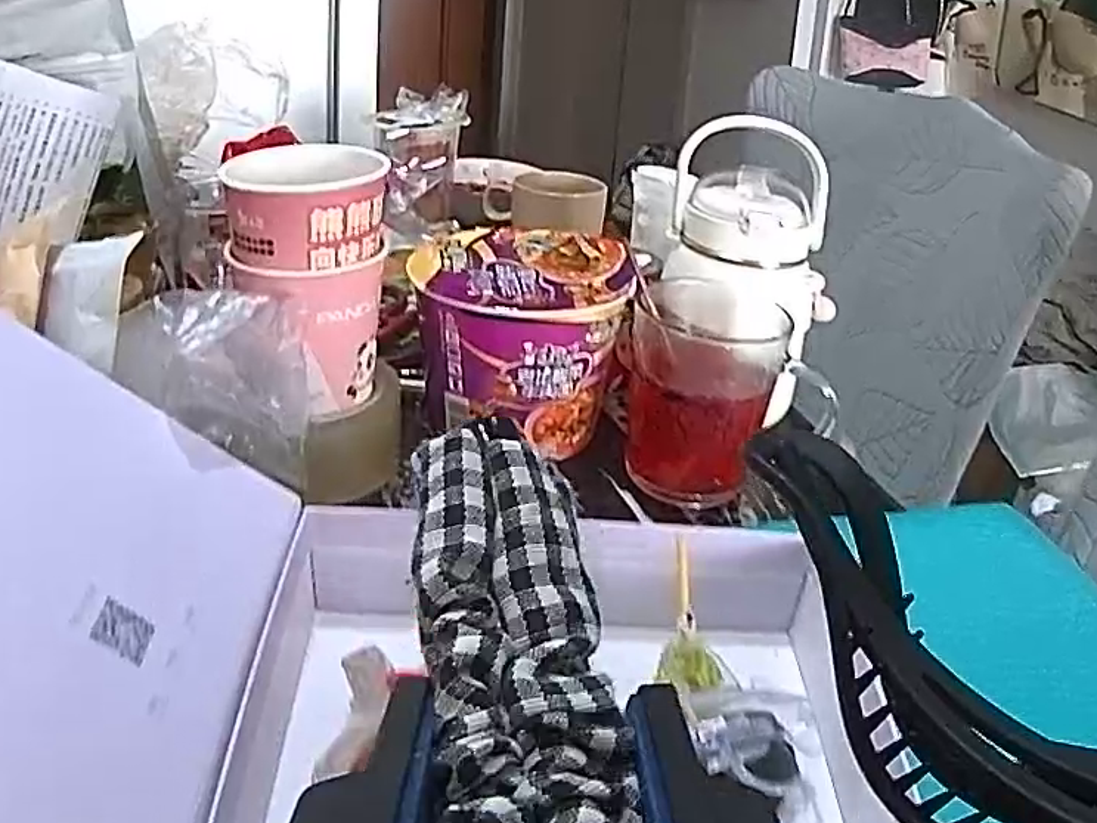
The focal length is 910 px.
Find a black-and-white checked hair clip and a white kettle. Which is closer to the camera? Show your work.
Black-and-white checked hair clip: pixel (520, 655), depth ≈ 11.3 cm
White kettle: pixel (744, 226), depth ≈ 49.9 cm
Depths: 11.3 < 49.9
Closer to the camera: black-and-white checked hair clip
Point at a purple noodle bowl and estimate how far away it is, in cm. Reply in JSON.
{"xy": [529, 343], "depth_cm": 47.9}
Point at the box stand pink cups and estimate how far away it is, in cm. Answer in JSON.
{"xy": [307, 238], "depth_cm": 40.9}
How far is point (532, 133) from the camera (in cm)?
360.8
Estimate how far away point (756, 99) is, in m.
0.905
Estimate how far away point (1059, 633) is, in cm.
39.7
